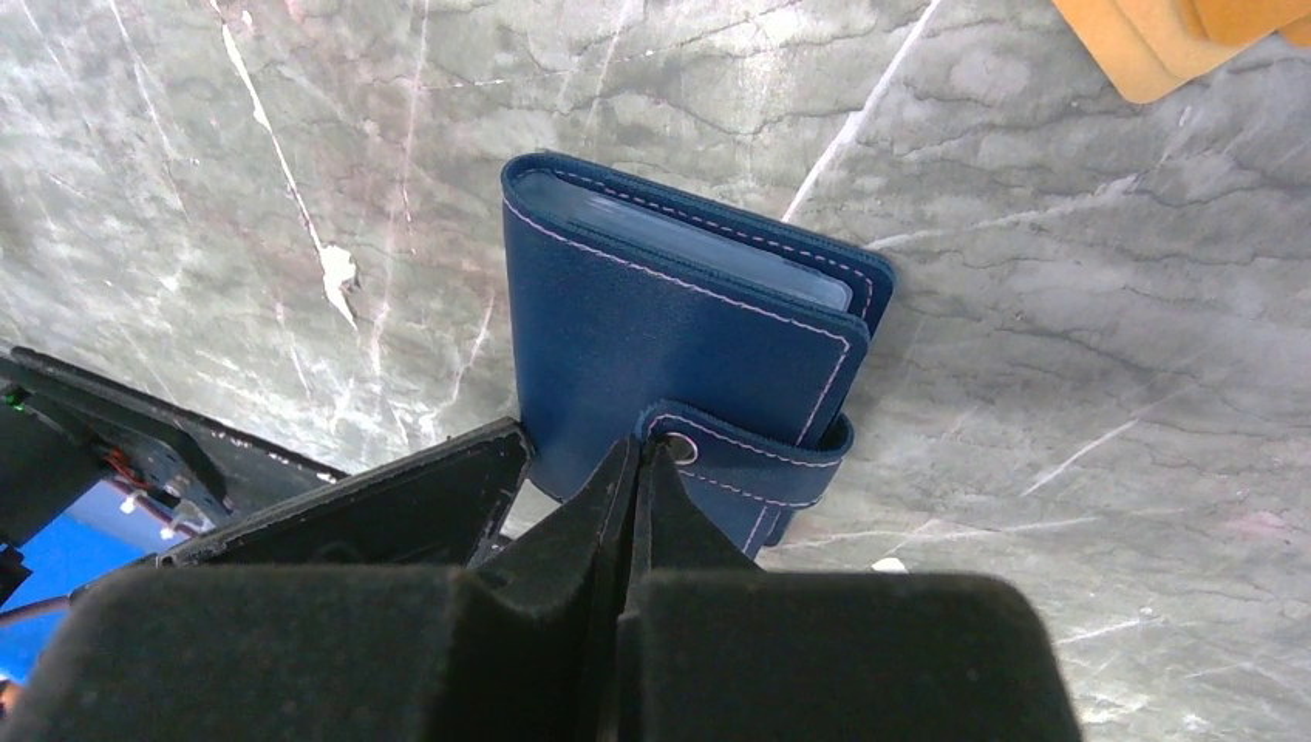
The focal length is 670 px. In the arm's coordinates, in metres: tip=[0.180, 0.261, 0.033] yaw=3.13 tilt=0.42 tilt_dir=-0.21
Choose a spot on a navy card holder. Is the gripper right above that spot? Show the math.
Navy card holder: pixel (694, 336)
Where the gripper would land: (685, 378)
Error right in the picture ≈ 0.010 m
Error up in the picture ≈ 0.033 m
Picture right, in the arm's axes = (cos(yaw), sin(yaw)) = (cos(3.13), sin(3.13)) = (-1.000, 0.012)
Picture up, in the arm's axes = (-sin(yaw), cos(yaw)) = (-0.012, -1.000)
Move = error right * picture right + error up * picture up = 0.010 * (-1.000, 0.012) + 0.033 * (-0.012, -1.000) = (-0.010, -0.033) m
Goal = tip + move = (0.180, 0.261) + (-0.010, -0.033) = (0.170, 0.228) m
Length of the move = sqrt((-0.010)^2 + (-0.033)^2) = 0.034 m
Lined up (within 0.02 m)? 0.034 >= 0.02, so no
